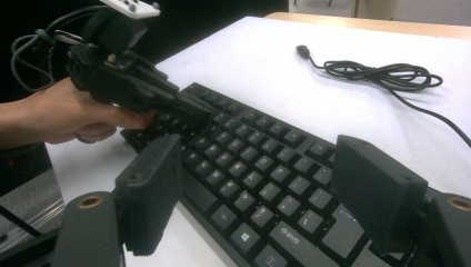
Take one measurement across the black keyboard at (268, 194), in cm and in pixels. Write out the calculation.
True size: about 12.6 cm
Endpoints: (216, 241), (328, 141)
Size in pixels = sqrt((328 - 216)^2 + (241 - 141)^2) = 150 px
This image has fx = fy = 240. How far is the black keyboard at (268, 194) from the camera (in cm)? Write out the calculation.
Depth = focal length * true size / size in pixels = 240 * 12.6 / 150 = 20.2 cm
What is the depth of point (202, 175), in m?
0.220
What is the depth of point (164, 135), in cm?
28.0
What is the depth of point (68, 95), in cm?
23.9
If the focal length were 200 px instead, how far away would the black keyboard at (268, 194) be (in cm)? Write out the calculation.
Depth = focal length * true size / size in pixels = 200 * 12.6 / 150 = 16.8 cm
